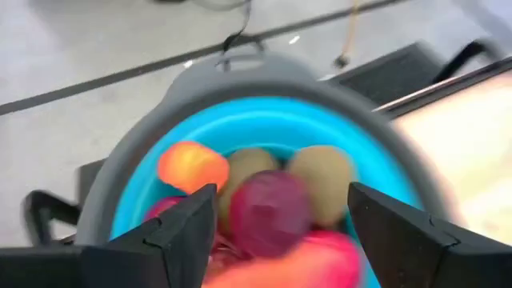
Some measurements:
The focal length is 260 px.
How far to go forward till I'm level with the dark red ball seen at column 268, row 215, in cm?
1.4 cm.
